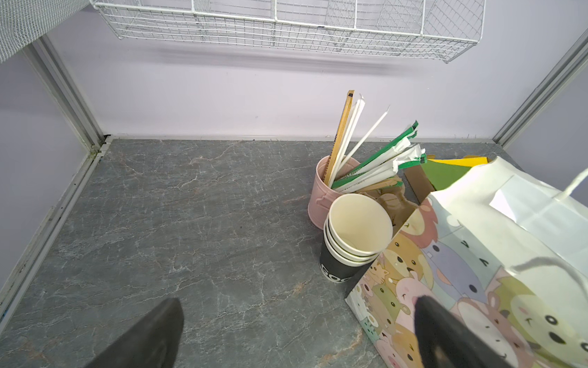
Does the point at (x=215, y=359) fall at a range of less than 700 millimetres from the camera? Yes or no?
Yes
What's the depth to the point at (x=217, y=7)?
About 437 millimetres
What's the 3D distance the point at (x=454, y=149) to the point at (x=217, y=7)?
About 706 millimetres
I'd like the distance from the camera to the point at (x=495, y=233).
About 179 millimetres
Estimate how far from the lens the point at (x=279, y=111) is.
About 616 millimetres
Measure how far the point at (x=59, y=89) and the point at (x=495, y=233) are from each other.
About 736 millimetres
